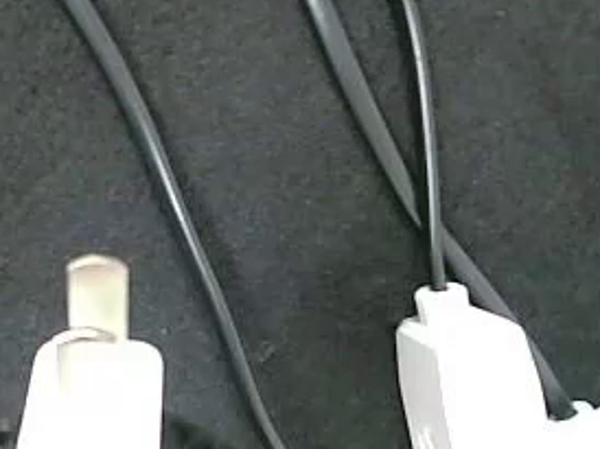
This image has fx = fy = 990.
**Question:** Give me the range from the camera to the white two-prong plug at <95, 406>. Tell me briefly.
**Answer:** Roughly 11.8 centimetres.

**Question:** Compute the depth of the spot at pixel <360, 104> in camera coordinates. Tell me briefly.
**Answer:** The camera is 20.5 centimetres from the spot at pixel <360, 104>.

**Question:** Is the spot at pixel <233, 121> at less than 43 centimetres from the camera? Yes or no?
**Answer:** yes

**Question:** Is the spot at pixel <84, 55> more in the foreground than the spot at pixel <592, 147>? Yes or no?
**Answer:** yes

